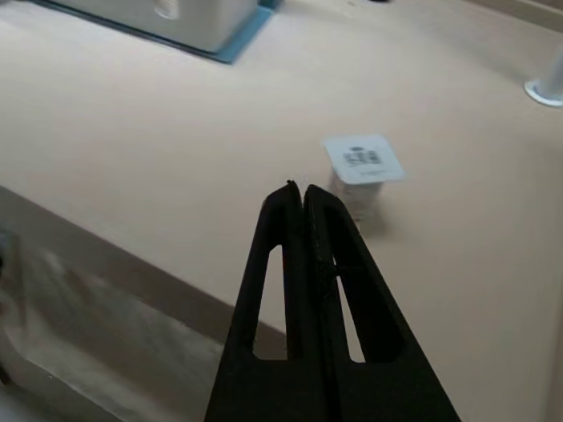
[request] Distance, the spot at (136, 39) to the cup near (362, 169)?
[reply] About 36.8 cm.
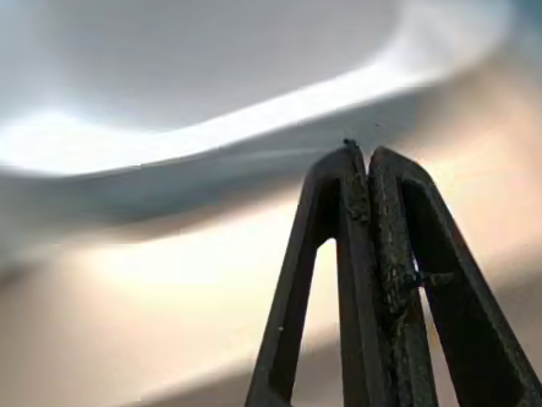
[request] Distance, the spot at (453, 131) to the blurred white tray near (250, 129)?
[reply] About 15.6 cm.
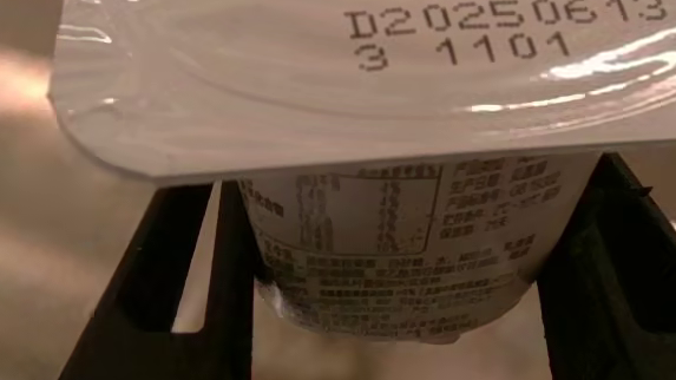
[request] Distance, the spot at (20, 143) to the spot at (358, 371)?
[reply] About 50.9 cm.
